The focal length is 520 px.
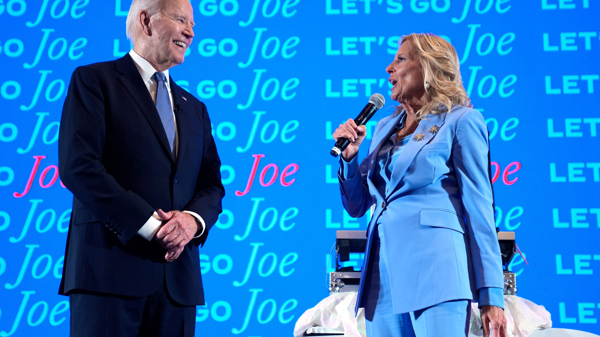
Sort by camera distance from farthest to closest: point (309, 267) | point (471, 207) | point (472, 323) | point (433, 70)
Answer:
point (309, 267) > point (472, 323) > point (433, 70) > point (471, 207)

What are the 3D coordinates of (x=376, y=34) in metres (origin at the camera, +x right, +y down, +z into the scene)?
(0.56, -0.98, 3.81)

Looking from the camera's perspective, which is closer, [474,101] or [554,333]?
[554,333]

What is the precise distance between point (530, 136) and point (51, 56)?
3451 millimetres

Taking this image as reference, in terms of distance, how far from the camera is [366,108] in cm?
182

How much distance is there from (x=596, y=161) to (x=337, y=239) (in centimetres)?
216

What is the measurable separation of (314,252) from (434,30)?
5.98ft

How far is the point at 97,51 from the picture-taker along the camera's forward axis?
12.4 feet

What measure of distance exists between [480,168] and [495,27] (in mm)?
2625

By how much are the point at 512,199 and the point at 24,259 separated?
132 inches

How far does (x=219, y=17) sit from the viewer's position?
3.84m

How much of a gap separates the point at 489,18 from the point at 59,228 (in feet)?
11.1

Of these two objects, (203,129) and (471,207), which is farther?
(203,129)

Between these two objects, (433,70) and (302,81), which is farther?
(302,81)

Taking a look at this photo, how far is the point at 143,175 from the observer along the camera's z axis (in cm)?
157

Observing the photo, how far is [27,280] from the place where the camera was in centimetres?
351

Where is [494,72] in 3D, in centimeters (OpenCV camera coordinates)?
(139, -68, 372)

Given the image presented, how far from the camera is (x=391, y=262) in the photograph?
150cm

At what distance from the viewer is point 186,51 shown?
3850 mm

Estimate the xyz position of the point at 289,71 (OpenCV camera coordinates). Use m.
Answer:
(-0.08, -0.70, 3.80)

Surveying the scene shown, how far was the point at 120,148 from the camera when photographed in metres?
1.57

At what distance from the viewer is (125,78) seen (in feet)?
5.54

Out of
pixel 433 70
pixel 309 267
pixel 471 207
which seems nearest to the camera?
pixel 471 207
